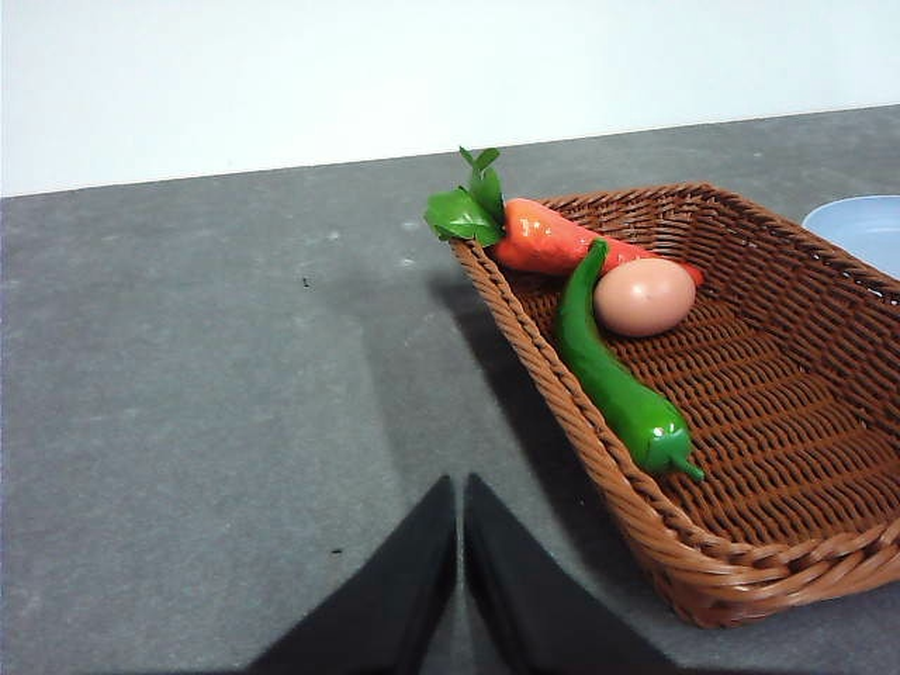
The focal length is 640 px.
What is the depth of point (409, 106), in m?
0.715
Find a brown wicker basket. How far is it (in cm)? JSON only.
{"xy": [788, 423], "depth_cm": 31.1}
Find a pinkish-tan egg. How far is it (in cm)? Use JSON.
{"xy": [646, 296], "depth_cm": 35.2}
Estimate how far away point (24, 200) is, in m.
0.653
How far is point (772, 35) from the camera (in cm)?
78.0
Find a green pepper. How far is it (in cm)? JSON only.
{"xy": [612, 371], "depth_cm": 29.3}
